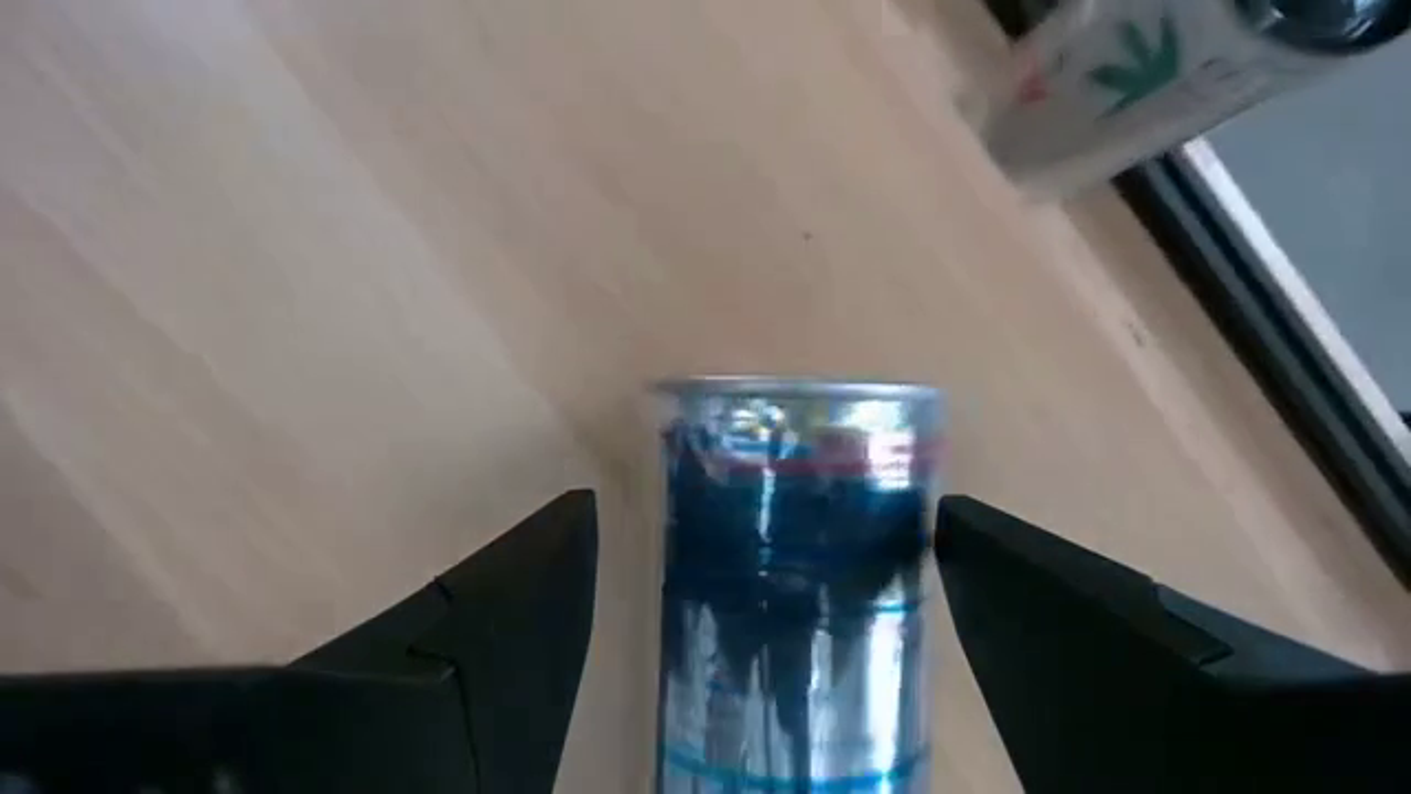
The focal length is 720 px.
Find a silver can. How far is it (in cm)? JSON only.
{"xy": [801, 455], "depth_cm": 9.7}
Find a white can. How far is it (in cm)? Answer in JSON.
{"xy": [1134, 69], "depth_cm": 17.8}
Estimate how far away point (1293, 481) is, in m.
0.310
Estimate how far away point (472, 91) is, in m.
0.146
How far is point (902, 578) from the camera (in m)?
0.102
